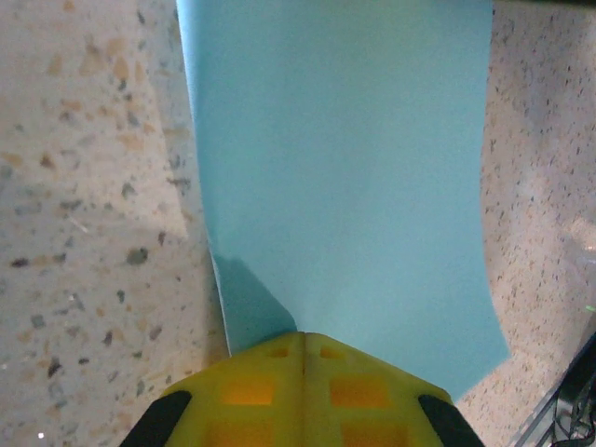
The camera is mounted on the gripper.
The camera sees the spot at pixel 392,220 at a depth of 10 cm.
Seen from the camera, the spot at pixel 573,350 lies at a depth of 24 cm.
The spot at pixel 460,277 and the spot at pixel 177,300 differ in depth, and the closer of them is the spot at pixel 177,300.
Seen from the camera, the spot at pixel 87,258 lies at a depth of 6 cm.
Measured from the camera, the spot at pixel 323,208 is 9 cm away.
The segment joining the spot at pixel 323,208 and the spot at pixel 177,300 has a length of 4 cm.
